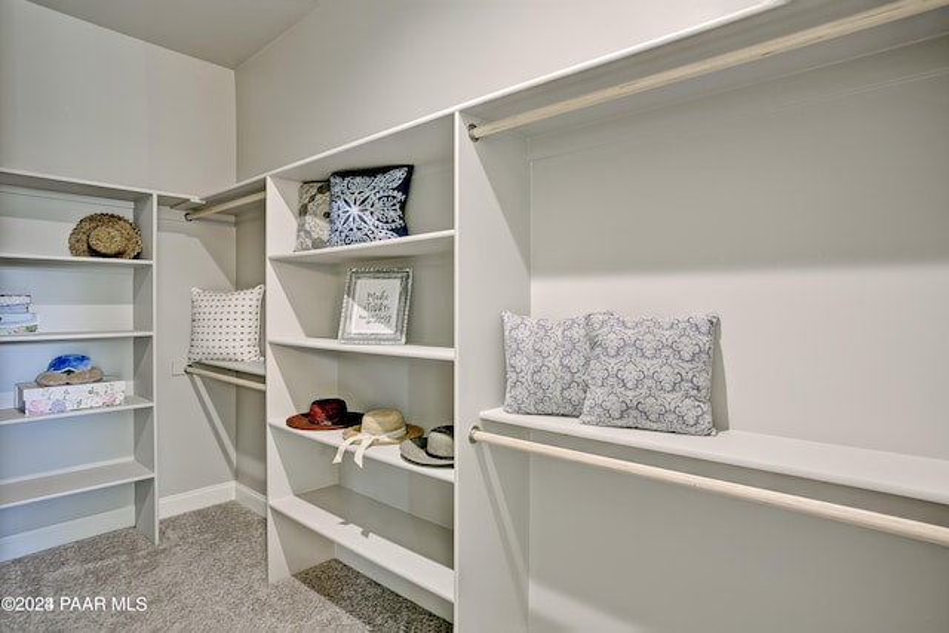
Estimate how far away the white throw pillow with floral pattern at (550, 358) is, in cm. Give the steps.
Edge pixels: (545, 318), (545, 415)
True size: about 28.1 cm
Apparent size = 415 - 318 = 97 px
Focal length: about 510 px
Depth = focal length * true size / apparent size = 510 * 28.1 / 97 = 147.7 cm
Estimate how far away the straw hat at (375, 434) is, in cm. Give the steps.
Edge pixels: (332, 462), (405, 421)
True size: about 31.9 cm
Apparent size = sqrt((405 - 332)^2 + (462 - 421)^2) = 84 px
Depth = focal length * true size / apparent size = 510 * 31.9 / 84 = 193.7 cm
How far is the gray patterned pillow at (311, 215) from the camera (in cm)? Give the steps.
Edge pixels: (315, 181), (311, 249)
True size: about 30.8 cm
Apparent size = sqrt((315 - 311)^2 + (249 - 181)^2) = 68 px
Depth = focal length * true size / apparent size = 510 * 30.8 / 68 = 231.0 cm
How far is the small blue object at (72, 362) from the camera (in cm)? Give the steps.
Edge pixels: (48, 364), (92, 363)
True size: about 22.5 cm
Apparent size = sqrt((92 - 48)^2 + (364 - 363)^2) = 44 px
Depth = focal length * true size / apparent size = 510 * 22.5 / 44 = 260.8 cm
